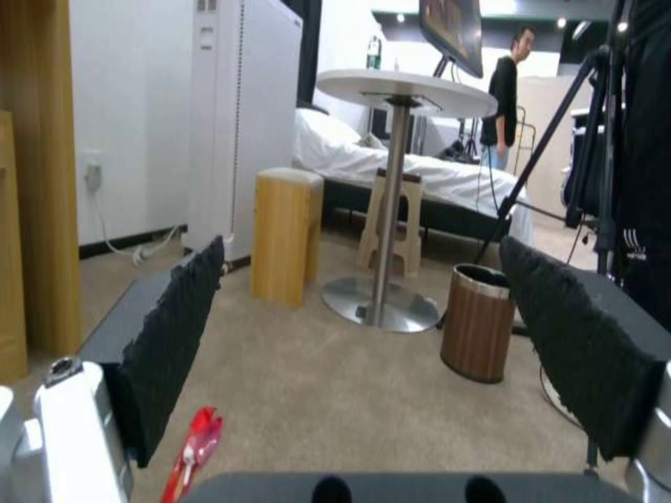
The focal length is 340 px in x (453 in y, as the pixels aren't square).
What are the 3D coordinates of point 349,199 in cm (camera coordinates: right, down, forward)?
(9.1, -28.5, 268.9)

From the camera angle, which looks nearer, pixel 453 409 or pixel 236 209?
pixel 453 409

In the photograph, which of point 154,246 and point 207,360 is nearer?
point 207,360

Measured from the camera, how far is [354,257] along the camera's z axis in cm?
227.7

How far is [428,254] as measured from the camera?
2.601 meters

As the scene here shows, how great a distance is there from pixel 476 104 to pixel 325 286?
88.1 cm

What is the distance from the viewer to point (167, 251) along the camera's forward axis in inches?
70.72

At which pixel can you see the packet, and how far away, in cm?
(192,448), 69.4 cm

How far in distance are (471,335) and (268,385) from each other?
2.169 feet

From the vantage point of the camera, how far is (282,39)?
5.767 ft

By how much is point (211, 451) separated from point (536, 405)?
0.951m

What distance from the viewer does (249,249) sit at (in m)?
1.758

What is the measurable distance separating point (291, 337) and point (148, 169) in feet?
3.914

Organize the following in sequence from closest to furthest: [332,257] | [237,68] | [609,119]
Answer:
1. [609,119]
2. [237,68]
3. [332,257]

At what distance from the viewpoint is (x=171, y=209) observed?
2006 millimetres

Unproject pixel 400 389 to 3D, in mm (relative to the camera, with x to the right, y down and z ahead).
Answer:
(192, 324, 1037)

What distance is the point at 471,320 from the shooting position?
1.118 metres

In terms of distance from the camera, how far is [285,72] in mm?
1819
